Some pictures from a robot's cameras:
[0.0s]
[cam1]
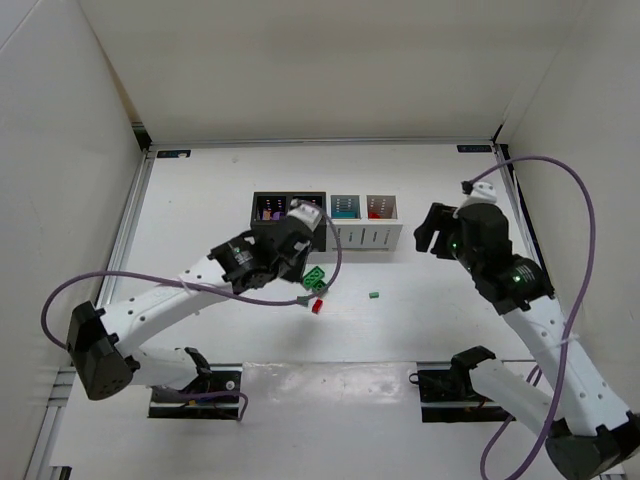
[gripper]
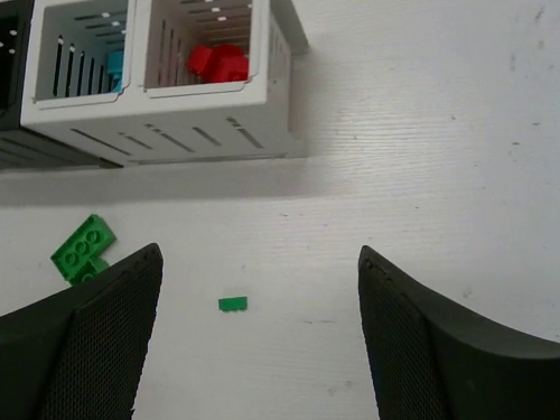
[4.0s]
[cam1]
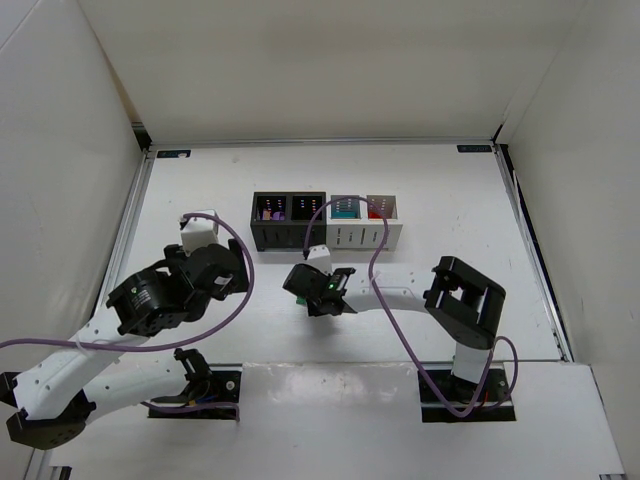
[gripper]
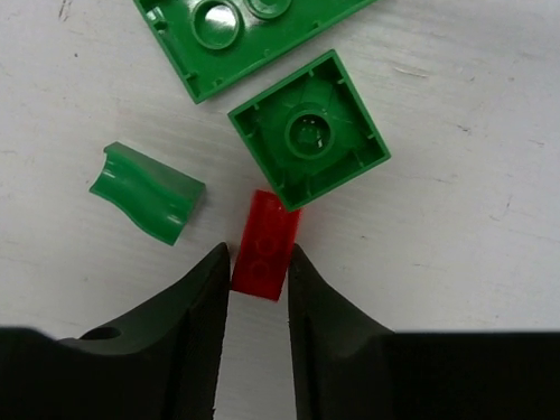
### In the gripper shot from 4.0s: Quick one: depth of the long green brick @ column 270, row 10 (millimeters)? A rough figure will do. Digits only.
117

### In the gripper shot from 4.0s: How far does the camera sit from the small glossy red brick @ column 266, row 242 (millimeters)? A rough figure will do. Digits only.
137

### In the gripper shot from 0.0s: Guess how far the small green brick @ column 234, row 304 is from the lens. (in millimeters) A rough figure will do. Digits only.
386

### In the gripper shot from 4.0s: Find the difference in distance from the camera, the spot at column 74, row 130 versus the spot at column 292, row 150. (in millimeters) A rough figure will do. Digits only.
21

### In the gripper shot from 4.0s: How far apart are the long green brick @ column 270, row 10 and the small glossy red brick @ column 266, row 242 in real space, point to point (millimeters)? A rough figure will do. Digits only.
67

